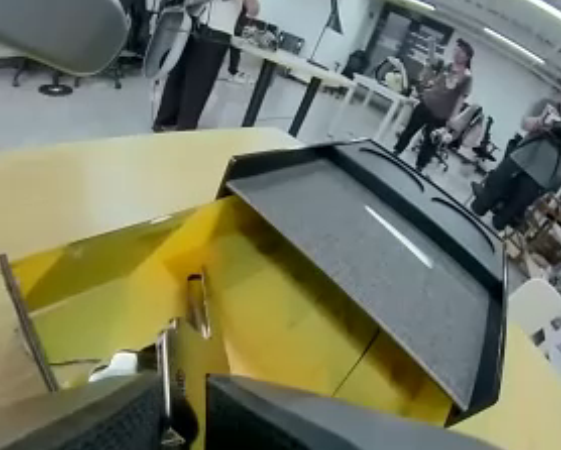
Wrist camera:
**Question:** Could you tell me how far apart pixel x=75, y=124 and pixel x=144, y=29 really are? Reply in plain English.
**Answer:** It comes to 4.66 m.

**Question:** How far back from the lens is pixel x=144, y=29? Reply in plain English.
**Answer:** Looks like 8.21 m.

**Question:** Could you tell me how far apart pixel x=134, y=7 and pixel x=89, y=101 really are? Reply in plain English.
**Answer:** About 3.38 m apart.

